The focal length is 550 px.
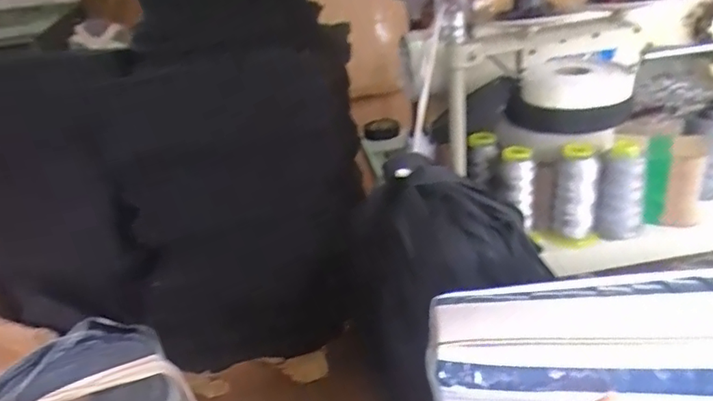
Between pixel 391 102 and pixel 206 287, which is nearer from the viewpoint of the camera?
pixel 206 287

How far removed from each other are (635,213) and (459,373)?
1.171ft

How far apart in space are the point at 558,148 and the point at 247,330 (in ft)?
1.44

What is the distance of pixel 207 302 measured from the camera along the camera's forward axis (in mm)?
682

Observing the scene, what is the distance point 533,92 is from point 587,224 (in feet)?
0.56

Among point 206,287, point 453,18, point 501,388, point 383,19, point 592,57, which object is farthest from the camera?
point 383,19

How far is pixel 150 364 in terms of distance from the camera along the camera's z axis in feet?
1.78

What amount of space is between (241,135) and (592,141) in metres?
0.42

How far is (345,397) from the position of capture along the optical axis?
0.75m

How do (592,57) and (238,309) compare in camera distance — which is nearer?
(238,309)

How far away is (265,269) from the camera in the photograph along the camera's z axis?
2.184 ft

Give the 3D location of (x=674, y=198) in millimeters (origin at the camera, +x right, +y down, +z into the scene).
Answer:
(378, -3, 653)

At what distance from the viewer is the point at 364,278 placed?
666 millimetres

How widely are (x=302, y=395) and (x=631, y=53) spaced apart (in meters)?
0.69

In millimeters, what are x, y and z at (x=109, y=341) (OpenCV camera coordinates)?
(-261, 150, 582)

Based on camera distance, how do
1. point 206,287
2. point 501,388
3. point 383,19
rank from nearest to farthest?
point 501,388 → point 206,287 → point 383,19

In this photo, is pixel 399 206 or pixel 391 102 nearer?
pixel 399 206

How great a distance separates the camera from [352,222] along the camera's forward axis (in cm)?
63.5

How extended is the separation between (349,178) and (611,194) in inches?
11.86

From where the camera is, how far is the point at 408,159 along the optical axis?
0.59 m

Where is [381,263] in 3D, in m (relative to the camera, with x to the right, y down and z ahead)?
(0.030, 0.074, 0.653)

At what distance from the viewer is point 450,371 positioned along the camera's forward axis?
0.41 m

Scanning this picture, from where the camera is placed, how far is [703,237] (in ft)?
2.11
